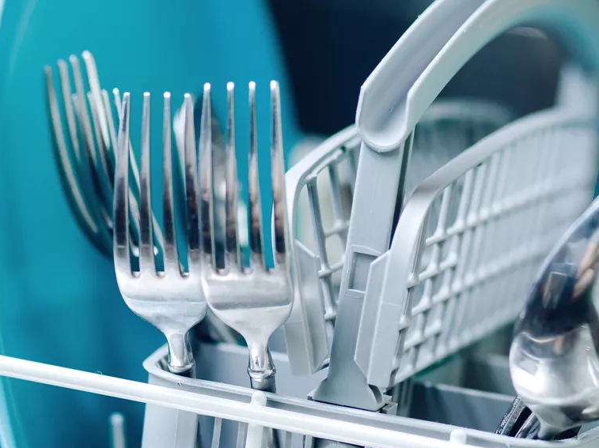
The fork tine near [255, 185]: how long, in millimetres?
50 mm

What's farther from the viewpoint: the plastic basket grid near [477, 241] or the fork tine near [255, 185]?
the plastic basket grid

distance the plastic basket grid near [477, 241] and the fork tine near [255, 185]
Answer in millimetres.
129 mm

